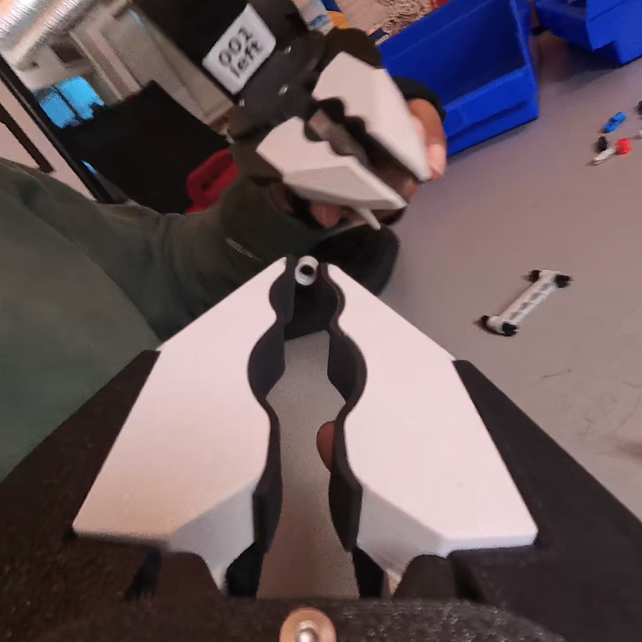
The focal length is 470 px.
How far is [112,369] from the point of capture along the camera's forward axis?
28.7 cm

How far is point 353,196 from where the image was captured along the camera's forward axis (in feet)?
0.610

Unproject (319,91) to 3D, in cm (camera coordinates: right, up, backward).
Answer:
(-0.1, 11.2, -22.6)

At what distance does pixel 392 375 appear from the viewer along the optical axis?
0.298 ft

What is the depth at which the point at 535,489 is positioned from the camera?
0.071 m

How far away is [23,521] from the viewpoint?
6.5 centimetres

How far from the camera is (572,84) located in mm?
451

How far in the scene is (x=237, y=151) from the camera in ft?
0.846

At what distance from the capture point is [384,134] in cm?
17.9

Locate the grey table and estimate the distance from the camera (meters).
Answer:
(632, 281), 0.231 meters
